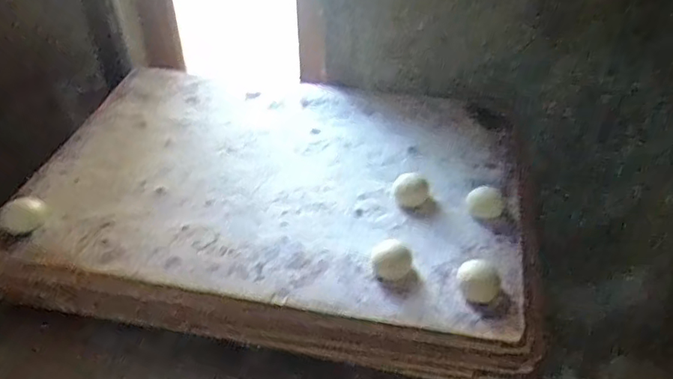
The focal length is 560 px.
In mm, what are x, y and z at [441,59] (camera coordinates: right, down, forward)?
(156, -195, 831)

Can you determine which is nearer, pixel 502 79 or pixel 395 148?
pixel 395 148

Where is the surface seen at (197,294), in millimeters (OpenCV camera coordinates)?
(-146, 110, 583)

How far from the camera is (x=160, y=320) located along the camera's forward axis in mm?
607

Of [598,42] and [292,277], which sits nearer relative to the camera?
[292,277]

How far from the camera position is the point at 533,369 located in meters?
0.56

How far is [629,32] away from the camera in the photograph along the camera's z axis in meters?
0.77

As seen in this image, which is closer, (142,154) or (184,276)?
(184,276)

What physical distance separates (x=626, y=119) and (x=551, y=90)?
12.7 cm

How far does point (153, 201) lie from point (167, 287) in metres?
0.14

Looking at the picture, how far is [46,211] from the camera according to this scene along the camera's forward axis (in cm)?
65.3

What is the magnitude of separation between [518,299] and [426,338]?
0.346ft

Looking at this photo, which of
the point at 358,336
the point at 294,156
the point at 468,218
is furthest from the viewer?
the point at 294,156

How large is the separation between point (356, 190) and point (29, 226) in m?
0.39

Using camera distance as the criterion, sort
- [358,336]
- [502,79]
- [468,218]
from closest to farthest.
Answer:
[358,336]
[468,218]
[502,79]

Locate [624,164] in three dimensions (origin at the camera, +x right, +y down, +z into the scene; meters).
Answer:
(0.403, -0.035, 0.777)

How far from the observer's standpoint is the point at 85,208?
671mm

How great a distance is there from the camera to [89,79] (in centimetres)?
104.8

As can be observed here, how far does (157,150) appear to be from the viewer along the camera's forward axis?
76.4cm

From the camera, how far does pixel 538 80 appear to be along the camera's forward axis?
33.79 inches

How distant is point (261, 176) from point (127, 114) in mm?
269

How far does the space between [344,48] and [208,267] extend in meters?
0.45

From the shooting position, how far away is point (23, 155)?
122.3 centimetres
